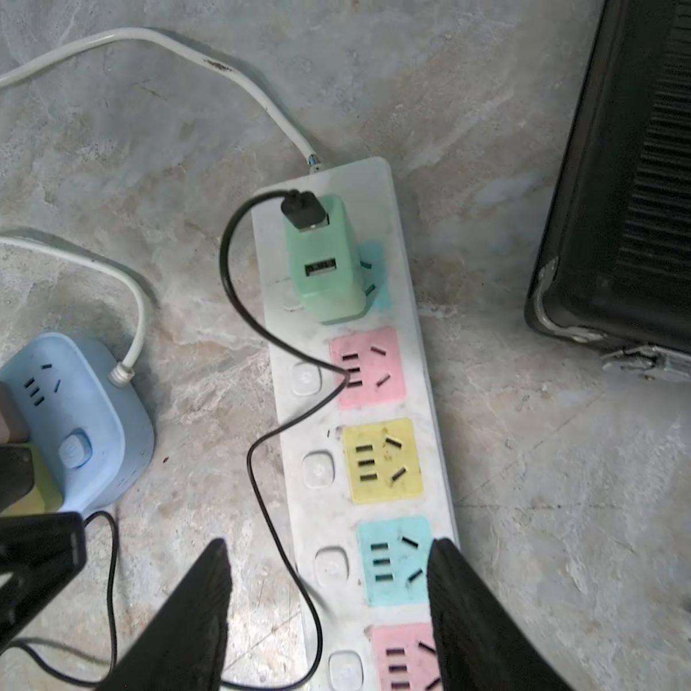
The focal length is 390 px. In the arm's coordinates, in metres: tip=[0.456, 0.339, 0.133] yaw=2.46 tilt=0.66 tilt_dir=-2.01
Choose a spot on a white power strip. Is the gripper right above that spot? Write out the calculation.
White power strip: at (368, 514)
Going straight down, the gripper lands at: (359, 492)
Gap right in the image ≈ 0.003 m
Gap up in the image ≈ -0.009 m
Image right, in the arm's axes = (cos(yaw), sin(yaw)) = (cos(2.46), sin(2.46)) = (-0.777, 0.630)
Image up, in the arm's axes = (-sin(yaw), cos(yaw)) = (-0.630, -0.777)
Move = gap right × image right + gap up × image up = 0.003 × (-0.777, 0.630) + (-0.009) × (-0.630, -0.777) = (0.003, 0.009) m
New position = tip + move = (0.456, 0.339) + (0.003, 0.009) = (0.459, 0.348) m
Length of the move = √(0.003² + 0.009²) = 0.009 m
Lined up (within 0.02 m)? 0.009 < 0.02, so yes
